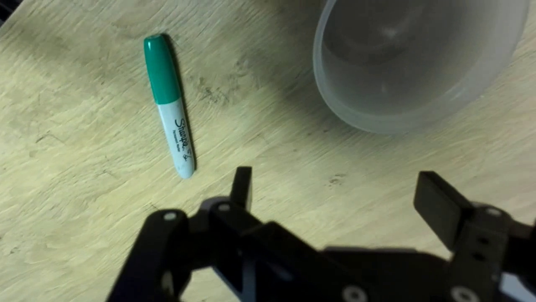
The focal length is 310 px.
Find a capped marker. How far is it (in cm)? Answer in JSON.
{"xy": [169, 107], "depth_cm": 25.7}
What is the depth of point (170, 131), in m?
0.273
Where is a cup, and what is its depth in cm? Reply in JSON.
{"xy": [402, 84], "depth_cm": 22.8}
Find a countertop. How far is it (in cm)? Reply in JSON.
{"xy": [79, 226], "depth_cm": 36.0}
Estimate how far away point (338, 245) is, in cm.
41.7
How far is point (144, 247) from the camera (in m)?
0.092
